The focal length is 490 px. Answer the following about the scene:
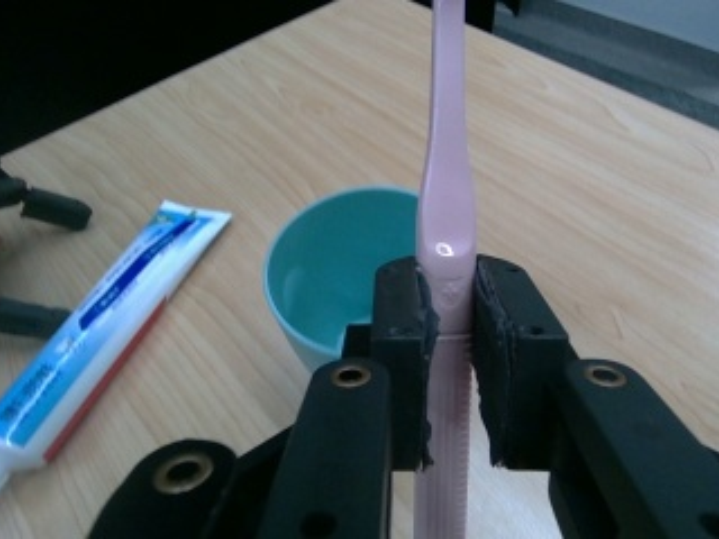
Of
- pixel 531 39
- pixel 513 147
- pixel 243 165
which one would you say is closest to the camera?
pixel 513 147

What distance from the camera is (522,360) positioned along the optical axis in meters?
0.072

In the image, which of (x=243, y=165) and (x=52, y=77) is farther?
(x=52, y=77)

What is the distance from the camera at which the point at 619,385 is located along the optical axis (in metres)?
0.065

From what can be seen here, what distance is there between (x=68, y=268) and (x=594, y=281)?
0.362m

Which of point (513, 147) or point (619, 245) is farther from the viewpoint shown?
point (513, 147)

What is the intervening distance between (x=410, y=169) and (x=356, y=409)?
0.333m

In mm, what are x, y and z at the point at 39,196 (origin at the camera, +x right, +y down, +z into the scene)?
(-224, -52, 363)

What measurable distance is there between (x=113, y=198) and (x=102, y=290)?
127 mm

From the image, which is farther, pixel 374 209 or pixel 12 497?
pixel 12 497

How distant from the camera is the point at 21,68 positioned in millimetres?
681

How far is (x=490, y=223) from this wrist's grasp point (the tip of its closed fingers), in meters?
0.239

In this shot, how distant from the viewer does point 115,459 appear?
0.273m

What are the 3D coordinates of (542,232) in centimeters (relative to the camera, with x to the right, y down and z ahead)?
(12.5, -2.5, 32.4)

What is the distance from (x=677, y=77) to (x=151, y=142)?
1.468 m

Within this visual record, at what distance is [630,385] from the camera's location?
0.212ft

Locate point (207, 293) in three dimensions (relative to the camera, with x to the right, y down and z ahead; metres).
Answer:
(-0.099, 0.016, 0.334)

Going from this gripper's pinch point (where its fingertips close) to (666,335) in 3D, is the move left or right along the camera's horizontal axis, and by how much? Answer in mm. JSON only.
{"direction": "right", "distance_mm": 157}

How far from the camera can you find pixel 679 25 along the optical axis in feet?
4.265

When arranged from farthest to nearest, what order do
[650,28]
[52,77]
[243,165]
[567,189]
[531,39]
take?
[531,39], [650,28], [52,77], [243,165], [567,189]

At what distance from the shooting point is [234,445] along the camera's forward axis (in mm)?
266

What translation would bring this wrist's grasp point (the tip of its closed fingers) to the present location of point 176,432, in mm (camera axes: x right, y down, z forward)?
(-118, 83, 166)

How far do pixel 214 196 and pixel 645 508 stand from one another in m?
0.383

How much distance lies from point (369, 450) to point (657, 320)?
27.6cm

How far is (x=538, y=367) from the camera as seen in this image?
7.2cm

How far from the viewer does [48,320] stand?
30.9cm

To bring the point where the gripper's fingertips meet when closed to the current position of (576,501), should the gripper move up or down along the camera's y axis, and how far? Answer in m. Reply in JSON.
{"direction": "down", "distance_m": 0.026}
